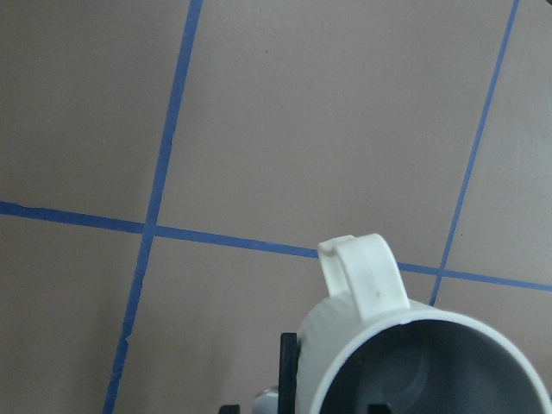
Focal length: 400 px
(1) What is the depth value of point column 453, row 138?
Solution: 51.3 centimeters
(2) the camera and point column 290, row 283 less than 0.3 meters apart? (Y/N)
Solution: N
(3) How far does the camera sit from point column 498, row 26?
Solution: 51.6 centimeters
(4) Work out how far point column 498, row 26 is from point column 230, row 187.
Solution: 41.7 centimeters
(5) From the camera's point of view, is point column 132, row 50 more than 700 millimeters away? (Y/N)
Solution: N
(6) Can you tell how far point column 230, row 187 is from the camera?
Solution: 38.7 centimeters
